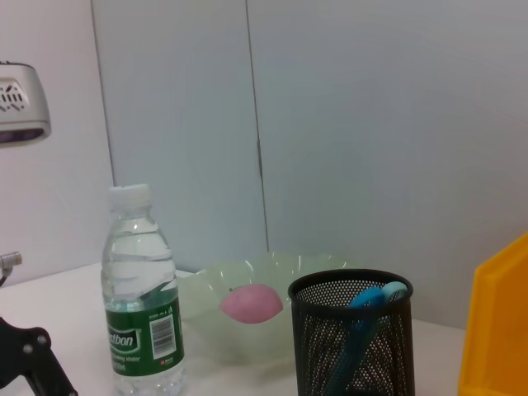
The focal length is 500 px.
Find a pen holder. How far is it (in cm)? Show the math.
Location: (352, 351)
Opposite edges: (294, 334), (411, 331)
Size in pixels = √((411 - 294)² + (334 - 331)²) = 117 px
Physical size ≈ 7.4 cm
Distance = focal length × physical size / size in pixels = 500 × 7.4 / 117 = 31.6 cm
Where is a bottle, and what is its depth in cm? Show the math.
Location: (138, 272)
Opposite edges: (103, 295), (176, 288)
Size in pixels = √((176 - 103)² + (295 - 288)²) = 73 px
Physical size ≈ 5.7 cm
Distance = focal length × physical size / size in pixels = 500 × 5.7 / 73 = 39.0 cm
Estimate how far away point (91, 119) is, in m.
0.881
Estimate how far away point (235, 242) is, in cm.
71.8
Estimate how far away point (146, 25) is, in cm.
76.8
